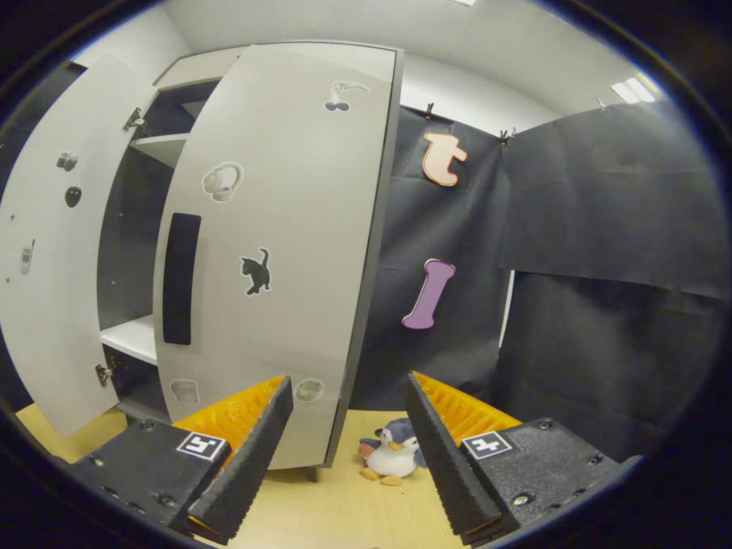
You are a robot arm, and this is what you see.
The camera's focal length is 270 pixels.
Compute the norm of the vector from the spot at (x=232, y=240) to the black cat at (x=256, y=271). 5.3 cm.
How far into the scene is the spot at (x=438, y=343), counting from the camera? 98.0 cm.
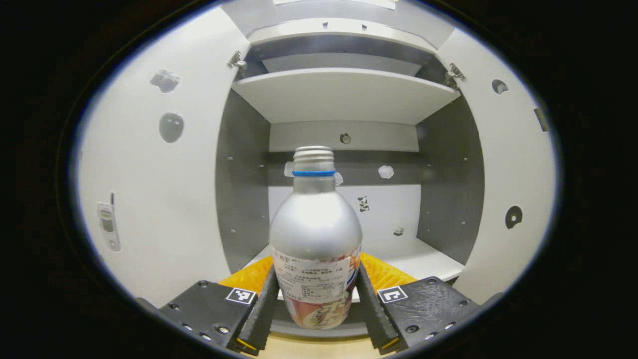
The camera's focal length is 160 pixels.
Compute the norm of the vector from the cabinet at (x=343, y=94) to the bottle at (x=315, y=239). 33.8 cm.
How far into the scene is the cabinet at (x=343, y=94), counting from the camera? 29.7 cm.
